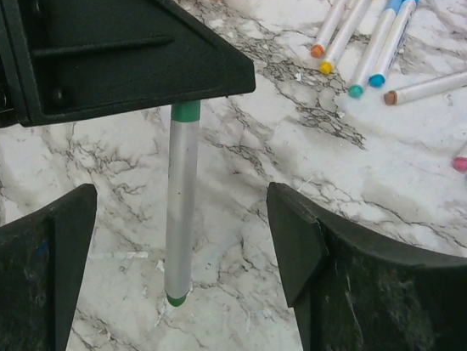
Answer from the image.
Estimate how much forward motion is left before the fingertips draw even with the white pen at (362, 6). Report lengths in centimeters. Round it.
Approximately 23 centimeters

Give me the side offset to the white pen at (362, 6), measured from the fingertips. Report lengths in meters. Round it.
0.17 meters right

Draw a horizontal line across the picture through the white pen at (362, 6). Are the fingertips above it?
No

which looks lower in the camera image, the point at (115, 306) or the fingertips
The point at (115, 306)

